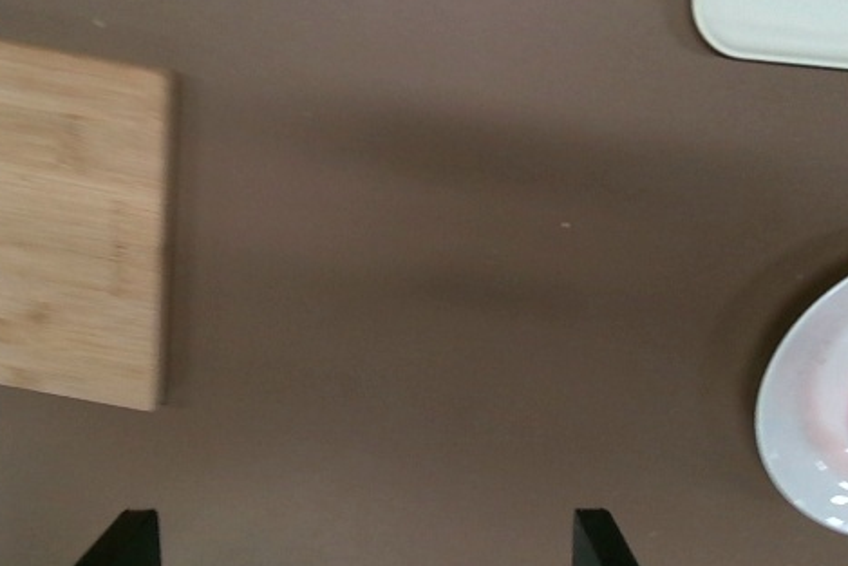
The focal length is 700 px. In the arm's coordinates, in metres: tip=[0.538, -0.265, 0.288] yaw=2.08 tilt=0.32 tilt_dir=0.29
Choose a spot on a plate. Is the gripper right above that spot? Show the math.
Plate: at (841, 396)
Where the gripper would land: (427, 174)
Error right in the image ~ 0.276 m
Error up in the image ~ -0.151 m
Image right, in the arm's axes = (cos(yaw), sin(yaw)) = (cos(2.08), sin(2.08)) = (-0.487, 0.873)
Image up, in the arm's axes = (-sin(yaw), cos(yaw)) = (-0.873, -0.487)
Move = error right * image right + error up * image up = 0.276 * (-0.487, 0.873) + (-0.151) * (-0.873, -0.487) = (-0.003, 0.314) m
Goal = tip + move = (0.538, -0.265) + (-0.003, 0.314) = (0.535, 0.049) m
Length of the move = sqrt((-0.003)**2 + 0.314**2) = 0.314 m
Lined up (within 0.02 m)? 0.314 >= 0.02, so no
